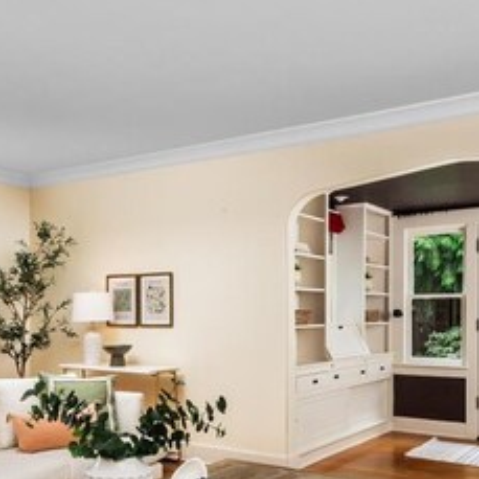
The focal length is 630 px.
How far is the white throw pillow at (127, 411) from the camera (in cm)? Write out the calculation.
Edge pixels: (128, 391), (128, 432)
Real size ≈ 24.8 cm
Size in pixels = 432 − 391 = 41 px
Distance from the camera = focal length × real size ÷ size in pixels = 630 × 24.8 ÷ 41 = 381.1 cm
